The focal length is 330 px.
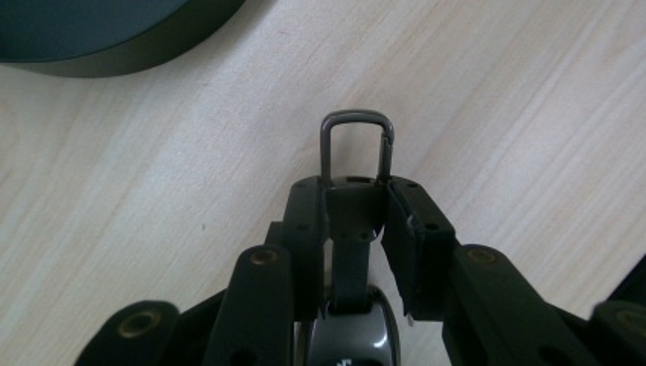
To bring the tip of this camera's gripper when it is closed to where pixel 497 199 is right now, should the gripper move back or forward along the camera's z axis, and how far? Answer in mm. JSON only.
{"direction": "forward", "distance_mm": 23}

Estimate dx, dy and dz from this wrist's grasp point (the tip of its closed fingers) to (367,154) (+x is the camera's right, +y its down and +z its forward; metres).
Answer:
(0.008, -0.018, 0.015)

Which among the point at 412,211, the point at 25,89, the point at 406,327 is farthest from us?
the point at 406,327

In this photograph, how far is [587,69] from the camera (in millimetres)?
130

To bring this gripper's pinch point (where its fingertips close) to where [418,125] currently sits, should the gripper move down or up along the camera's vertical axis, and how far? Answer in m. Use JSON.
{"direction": "up", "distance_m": 0.030}

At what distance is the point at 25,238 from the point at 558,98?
0.21 meters

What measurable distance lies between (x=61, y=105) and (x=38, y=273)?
0.07m

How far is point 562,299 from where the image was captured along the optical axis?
146 mm

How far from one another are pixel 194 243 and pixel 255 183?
34 mm

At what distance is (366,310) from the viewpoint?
0.314 feet

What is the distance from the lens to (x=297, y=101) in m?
0.12

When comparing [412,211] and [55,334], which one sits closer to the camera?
[412,211]

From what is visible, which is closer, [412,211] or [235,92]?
[412,211]

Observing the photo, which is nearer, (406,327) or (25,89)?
(25,89)

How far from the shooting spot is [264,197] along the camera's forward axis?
0.13m

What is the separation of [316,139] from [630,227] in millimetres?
142

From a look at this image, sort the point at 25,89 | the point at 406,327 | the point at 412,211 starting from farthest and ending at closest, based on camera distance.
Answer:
the point at 406,327 > the point at 25,89 > the point at 412,211

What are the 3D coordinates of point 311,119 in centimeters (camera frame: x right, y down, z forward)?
(-0.4, -2.4, 12.5)

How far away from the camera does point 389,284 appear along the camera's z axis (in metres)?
0.13

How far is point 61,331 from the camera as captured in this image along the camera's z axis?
13.1 cm

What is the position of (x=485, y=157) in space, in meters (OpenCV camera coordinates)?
(0.065, -0.010, 0.133)

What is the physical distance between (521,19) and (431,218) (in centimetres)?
10.0

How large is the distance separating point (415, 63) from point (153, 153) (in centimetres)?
10.4

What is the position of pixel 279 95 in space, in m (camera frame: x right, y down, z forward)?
(-0.016, -0.033, 0.122)

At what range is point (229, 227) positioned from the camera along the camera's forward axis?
0.13 metres

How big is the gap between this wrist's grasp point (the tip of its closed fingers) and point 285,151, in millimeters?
33

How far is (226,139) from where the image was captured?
123mm
